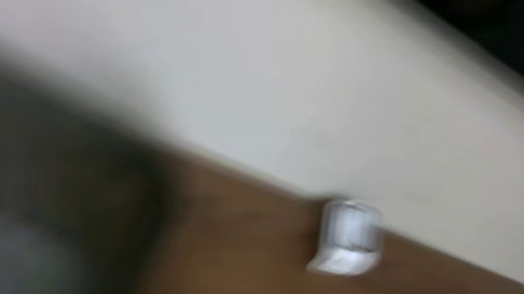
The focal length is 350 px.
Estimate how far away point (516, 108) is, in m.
0.523
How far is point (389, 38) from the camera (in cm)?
44.7
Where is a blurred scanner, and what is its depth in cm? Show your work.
Location: (346, 237)
Opposite edges: (342, 274), (352, 200)
Span in the image = √((352 − 342)² + (274 − 200)²) = 75 px
Real span ≈ 14.0 cm
Depth = focal length × real span / span in the image = 350 × 14.0 / 75 = 65.3 cm
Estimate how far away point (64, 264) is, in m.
0.453
